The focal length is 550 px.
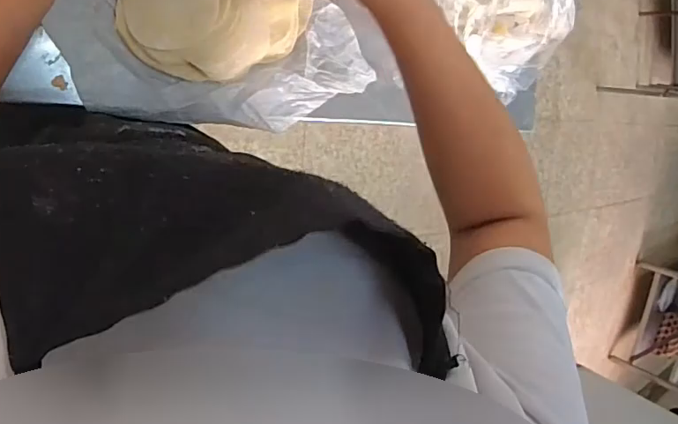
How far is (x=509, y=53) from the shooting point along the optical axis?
0.621 meters

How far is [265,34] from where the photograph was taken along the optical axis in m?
0.481

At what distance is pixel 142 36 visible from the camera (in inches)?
16.09

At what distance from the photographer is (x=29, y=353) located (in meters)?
0.165

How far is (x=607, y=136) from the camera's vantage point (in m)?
2.224

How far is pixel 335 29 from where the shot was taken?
0.526m

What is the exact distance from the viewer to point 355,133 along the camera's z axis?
1551 mm

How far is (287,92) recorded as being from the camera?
1.673 feet

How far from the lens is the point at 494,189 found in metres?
0.364
